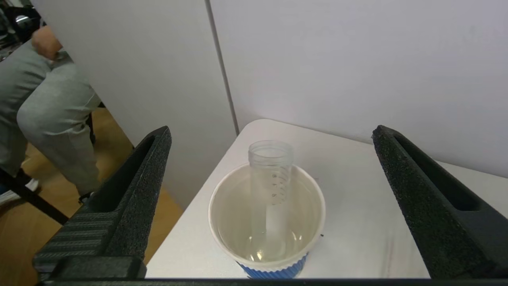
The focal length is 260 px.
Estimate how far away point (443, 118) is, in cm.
25.7
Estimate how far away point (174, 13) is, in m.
0.327
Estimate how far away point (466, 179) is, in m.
0.273
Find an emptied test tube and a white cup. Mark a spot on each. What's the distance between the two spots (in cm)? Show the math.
Emptied test tube: pixel (265, 207), depth ≈ 19.4 cm
White cup: pixel (230, 201), depth ≈ 20.3 cm
Gap across the image ≈ 2.7 cm
Depth gap = 20.3 − 19.4 = 0.9 cm
Total distance = √(gap across the image² + depth gap²) = √(2.7² + 0.9²) = 2.8 cm
